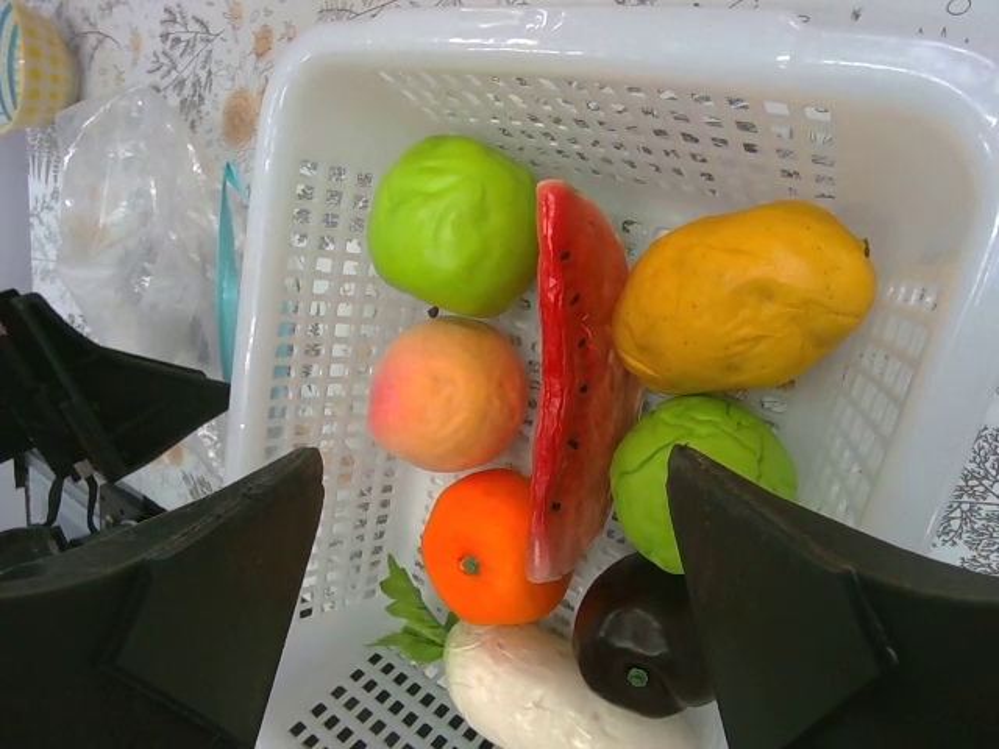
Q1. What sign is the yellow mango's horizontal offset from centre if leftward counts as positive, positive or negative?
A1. negative

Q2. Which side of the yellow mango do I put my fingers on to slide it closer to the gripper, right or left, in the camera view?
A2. right

